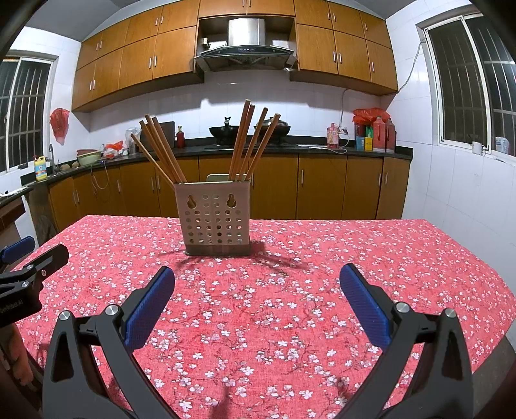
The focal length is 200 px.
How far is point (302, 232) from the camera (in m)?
0.46
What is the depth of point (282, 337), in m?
0.20
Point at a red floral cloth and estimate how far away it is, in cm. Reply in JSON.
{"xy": [260, 335], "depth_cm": 20.2}
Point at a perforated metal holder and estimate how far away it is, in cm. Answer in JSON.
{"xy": [213, 220], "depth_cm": 34.3}
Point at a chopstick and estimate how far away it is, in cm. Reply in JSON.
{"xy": [276, 115], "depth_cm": 25.8}
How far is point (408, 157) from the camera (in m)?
1.44
